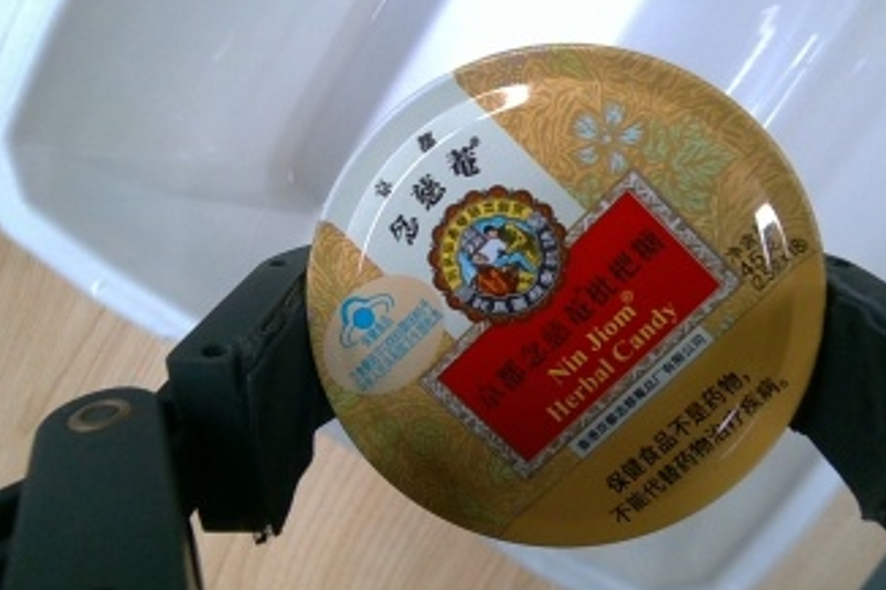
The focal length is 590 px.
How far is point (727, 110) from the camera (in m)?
0.070
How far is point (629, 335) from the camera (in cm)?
7.5
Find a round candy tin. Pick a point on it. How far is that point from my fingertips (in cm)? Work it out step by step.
Where the fingertips would meet: pixel (542, 305), depth ~ 11.2 cm
Round candy tin: pixel (566, 265), depth ~ 7.4 cm
Ahead = object depth - fingertip depth = 7.4 - 11.2 = -3.8 cm
Right of the fingertips ~ -0.1 cm
Down from the fingertips ~ -0.7 cm
Straight-line distance = sqrt(ahead**2 + right**2 + down**2) = sqrt((-3.8)**2 + (-0.1)**2 + (-0.7)**2) = 3.9 cm
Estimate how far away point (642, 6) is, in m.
0.225
